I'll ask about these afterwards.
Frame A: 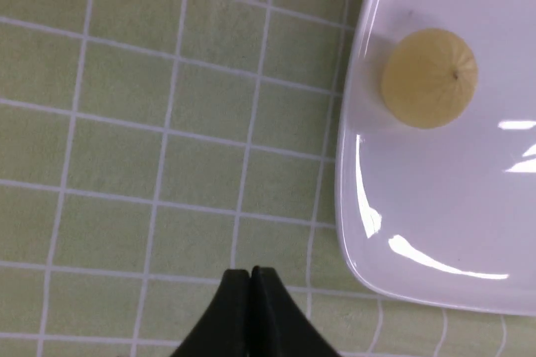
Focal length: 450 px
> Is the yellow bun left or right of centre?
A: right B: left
A: right
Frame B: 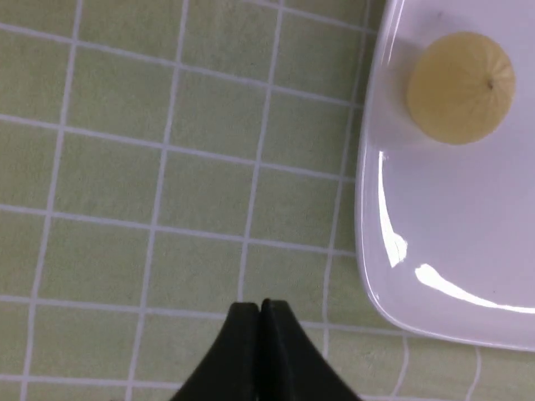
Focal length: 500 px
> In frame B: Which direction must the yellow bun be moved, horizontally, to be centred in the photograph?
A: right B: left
B: left
